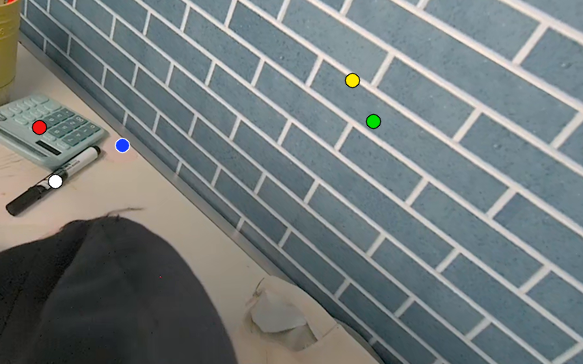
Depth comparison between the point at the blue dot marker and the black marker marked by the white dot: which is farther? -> The point at the blue dot marker is further.
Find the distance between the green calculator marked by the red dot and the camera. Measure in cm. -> Roughly 54.6 centimetres.
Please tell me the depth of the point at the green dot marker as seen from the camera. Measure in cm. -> It's 48.2 centimetres away.
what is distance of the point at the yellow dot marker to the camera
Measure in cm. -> Estimated at 47.6 centimetres.
